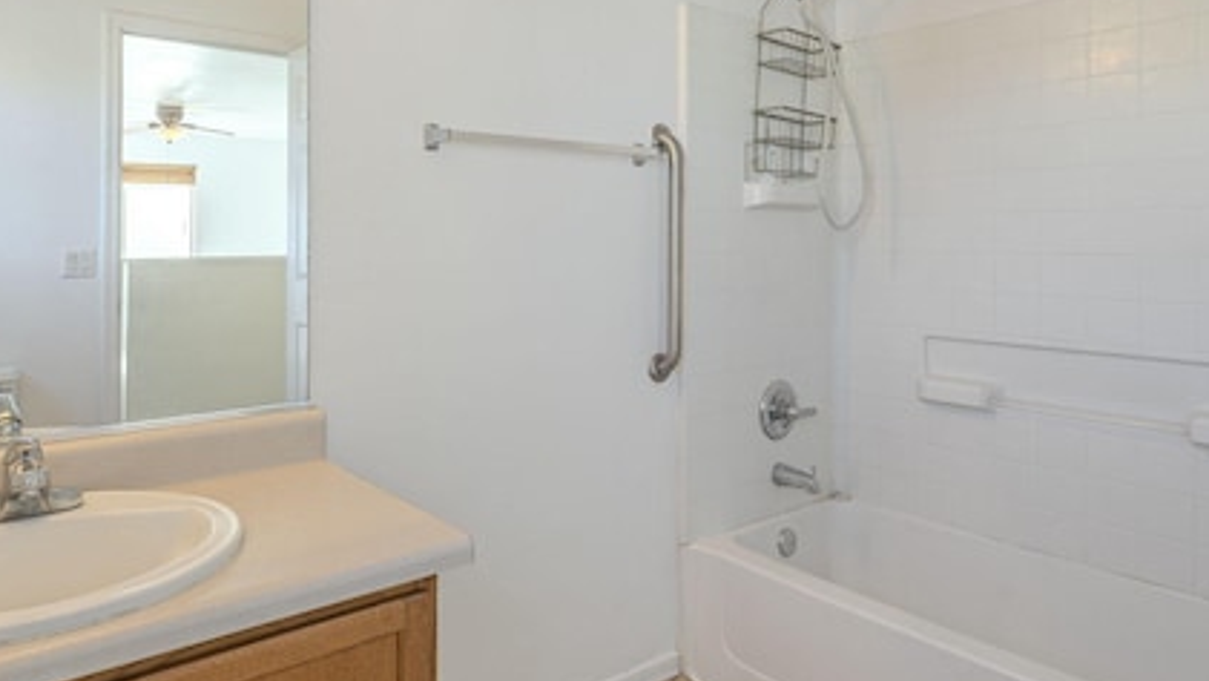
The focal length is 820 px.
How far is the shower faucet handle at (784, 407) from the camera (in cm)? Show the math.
Endpoints: (769, 440), (814, 406)
Physical span ≈ 17.2 cm
Span in pixels = √((814 - 769)² + (440 - 406)²) = 56 px
Depth = focal length × physical span / span in pixels = 820 × 17.2 / 56 = 251.9 cm
